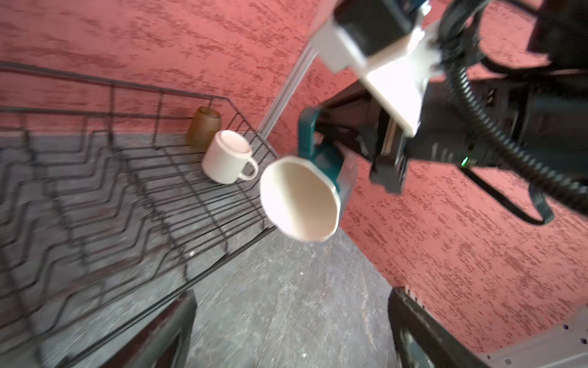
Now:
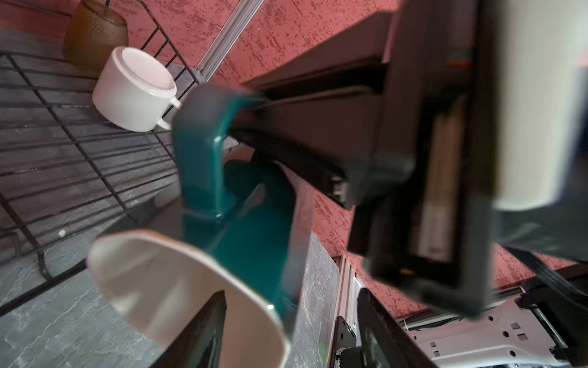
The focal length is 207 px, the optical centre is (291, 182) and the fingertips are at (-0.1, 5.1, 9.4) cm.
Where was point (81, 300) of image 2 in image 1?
[204, 299]
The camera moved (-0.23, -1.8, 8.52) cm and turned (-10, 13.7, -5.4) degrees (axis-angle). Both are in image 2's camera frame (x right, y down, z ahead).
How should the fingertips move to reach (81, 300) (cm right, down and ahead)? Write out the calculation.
Match in image 1: (204, 299)
Lens distortion: small
Without the rotation = (204, 299) rotated by (10, -13.7, 5.4) degrees = (138, 257)
Shift in x = 138 - 81 = 57 px
Pixels from centre = 138 - 291 = -153 px
Depth = (focal length · move right - pixels from centre · move ahead) / shift = (207 · (-0.23) - (-153) · 8.52) / 57 = (-47.61 - (-1303.56)) / 57 = 1255.95 / 57 = 22.0 cm
Right of the camera ≈ -22.4 cm
Down from the camera ≈ 11.8 cm
Offset = (right, down, depth) - fingertips = (-22.4, 11.8, 22.0) - (-0.1, 5.1, 9.4) = (-22.3, 6.7, 12.6) cm
Between the fingers? no
